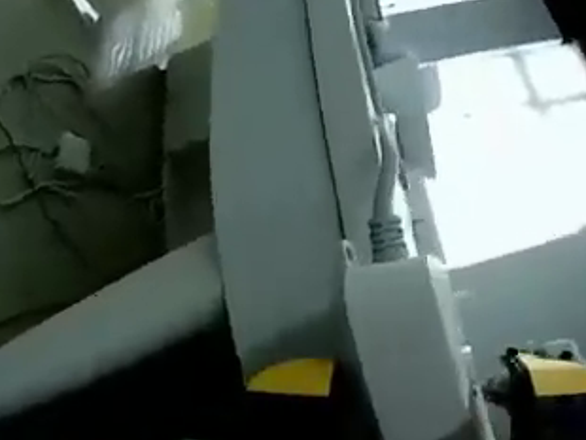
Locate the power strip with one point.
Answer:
(407, 382)

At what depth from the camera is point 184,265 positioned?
0.697 ft

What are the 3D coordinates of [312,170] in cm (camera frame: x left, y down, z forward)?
(-1.0, -2.5, 20.2)

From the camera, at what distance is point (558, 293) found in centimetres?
241.5

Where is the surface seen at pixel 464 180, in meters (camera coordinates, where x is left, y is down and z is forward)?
(-1.313, -0.300, 2.855)

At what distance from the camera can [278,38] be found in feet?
0.754

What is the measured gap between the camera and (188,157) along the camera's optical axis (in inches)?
50.53

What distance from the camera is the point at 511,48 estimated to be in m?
2.851

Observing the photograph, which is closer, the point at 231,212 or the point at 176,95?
the point at 231,212

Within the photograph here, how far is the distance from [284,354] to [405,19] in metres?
3.704

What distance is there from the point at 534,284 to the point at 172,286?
2.942 m

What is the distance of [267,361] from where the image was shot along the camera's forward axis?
19.0 cm

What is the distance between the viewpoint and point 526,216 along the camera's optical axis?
2.619 m

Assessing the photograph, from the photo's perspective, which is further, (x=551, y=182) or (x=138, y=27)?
(x=551, y=182)

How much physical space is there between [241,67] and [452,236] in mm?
2873

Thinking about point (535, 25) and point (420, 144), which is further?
point (535, 25)

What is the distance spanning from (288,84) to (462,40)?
3.480m

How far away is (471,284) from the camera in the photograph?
8.804 ft
